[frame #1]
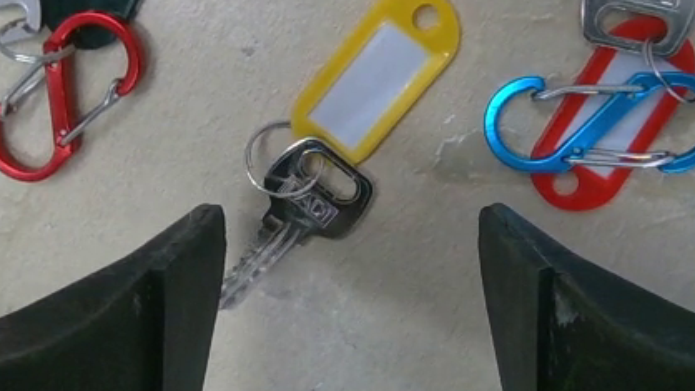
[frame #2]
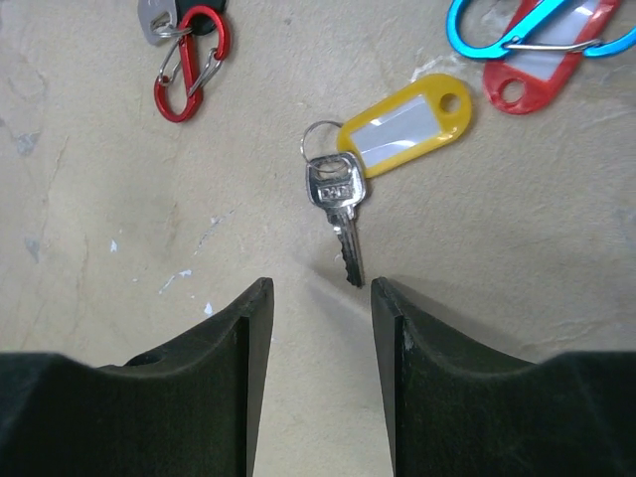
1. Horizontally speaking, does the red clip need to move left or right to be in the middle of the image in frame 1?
right
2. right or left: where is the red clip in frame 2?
left
